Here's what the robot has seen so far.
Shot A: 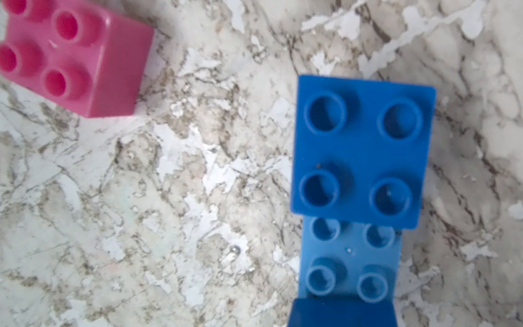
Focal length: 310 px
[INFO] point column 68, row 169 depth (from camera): 14.5 cm
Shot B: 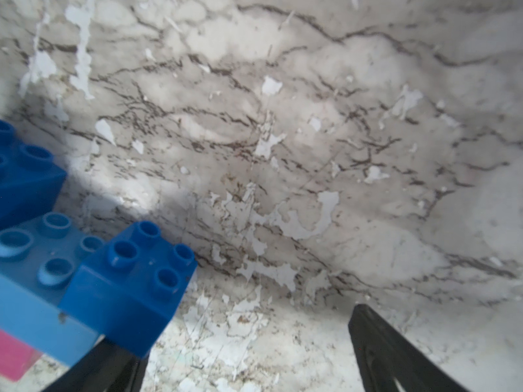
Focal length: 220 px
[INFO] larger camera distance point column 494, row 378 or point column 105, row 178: point column 494, row 378
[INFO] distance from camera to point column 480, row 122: 8.4 cm
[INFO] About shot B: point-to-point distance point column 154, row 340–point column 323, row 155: 8.1 cm
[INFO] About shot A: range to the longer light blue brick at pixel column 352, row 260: 8.2 cm
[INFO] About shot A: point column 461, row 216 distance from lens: 9.9 cm
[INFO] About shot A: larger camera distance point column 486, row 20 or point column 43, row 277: point column 43, row 277
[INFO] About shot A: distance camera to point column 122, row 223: 14.2 cm
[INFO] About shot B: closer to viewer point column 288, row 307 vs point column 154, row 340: point column 154, row 340
